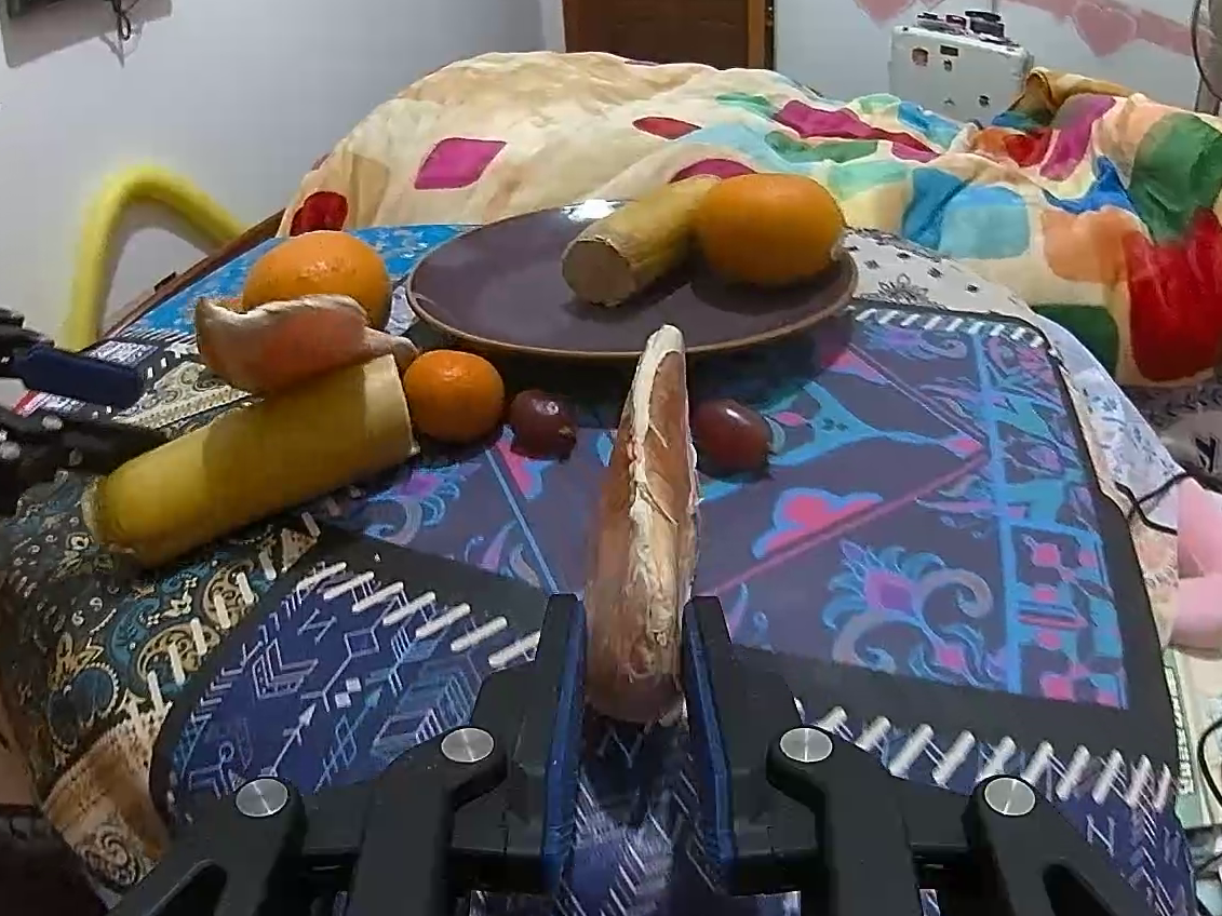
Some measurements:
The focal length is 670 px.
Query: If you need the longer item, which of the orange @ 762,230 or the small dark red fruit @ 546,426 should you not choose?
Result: The small dark red fruit
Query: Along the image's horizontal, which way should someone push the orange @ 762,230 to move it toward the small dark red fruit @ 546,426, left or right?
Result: Left
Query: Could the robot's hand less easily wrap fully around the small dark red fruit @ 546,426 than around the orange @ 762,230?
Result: No
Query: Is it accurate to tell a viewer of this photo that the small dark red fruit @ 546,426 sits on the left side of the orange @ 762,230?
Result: Yes
